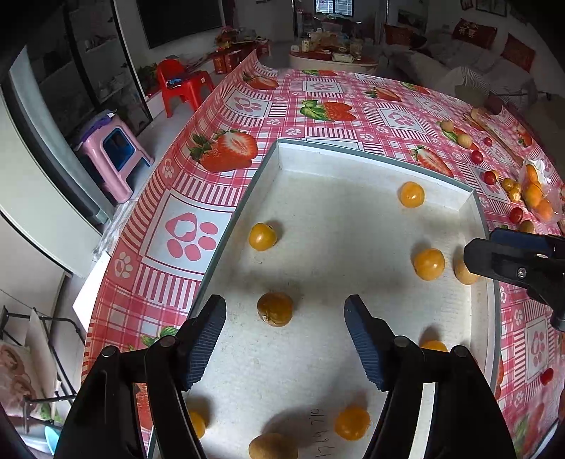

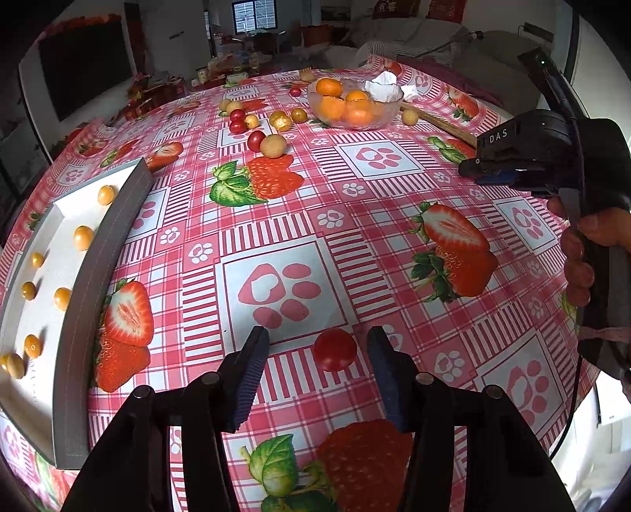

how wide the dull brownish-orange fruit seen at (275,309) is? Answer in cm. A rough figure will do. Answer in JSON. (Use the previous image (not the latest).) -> {"answer_cm": 2}
